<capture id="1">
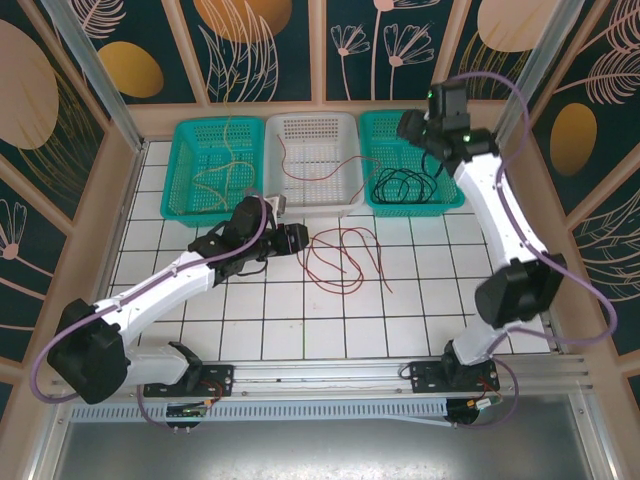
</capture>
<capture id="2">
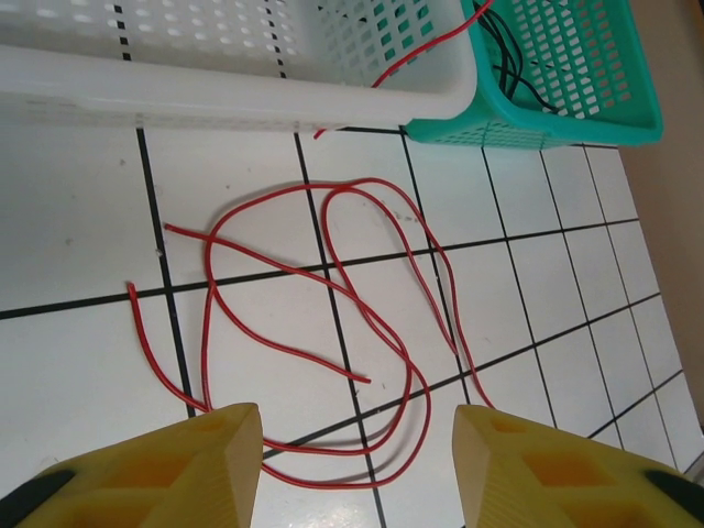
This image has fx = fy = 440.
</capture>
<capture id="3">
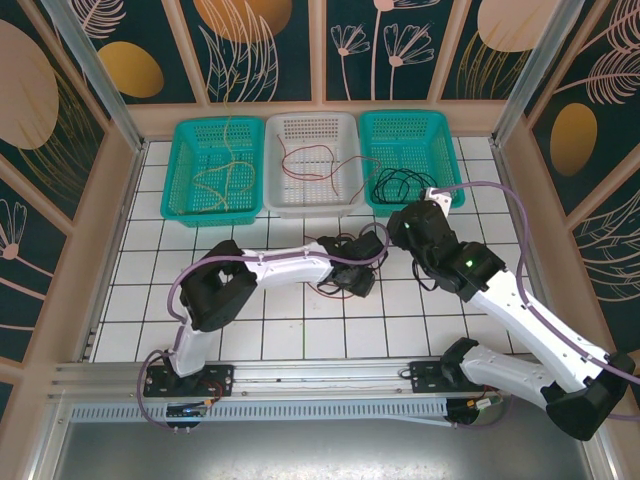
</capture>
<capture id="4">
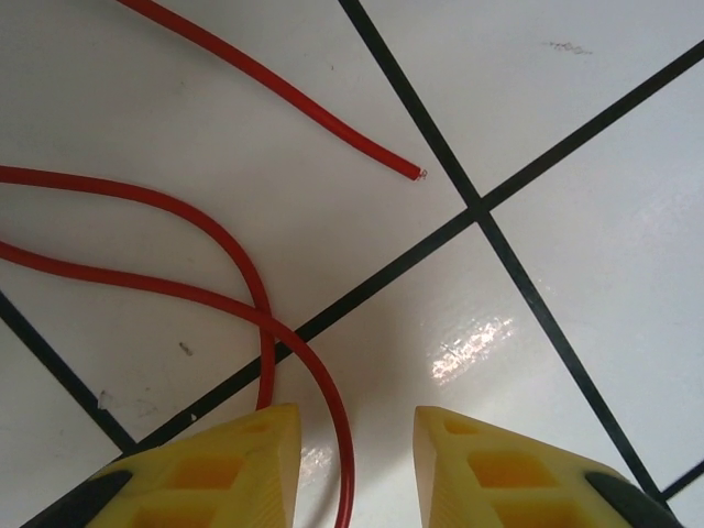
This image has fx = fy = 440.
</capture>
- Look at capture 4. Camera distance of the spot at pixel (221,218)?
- 0.097 m
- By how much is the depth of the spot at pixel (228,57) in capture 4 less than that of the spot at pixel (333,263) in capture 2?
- 0.202 m
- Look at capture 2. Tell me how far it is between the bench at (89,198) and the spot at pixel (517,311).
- 0.339 m
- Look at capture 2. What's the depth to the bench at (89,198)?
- 0.220 m
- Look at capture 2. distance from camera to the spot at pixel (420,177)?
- 0.357 m
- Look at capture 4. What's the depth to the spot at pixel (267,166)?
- 0.097 m
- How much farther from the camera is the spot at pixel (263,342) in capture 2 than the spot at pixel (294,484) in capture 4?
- 0.166 m
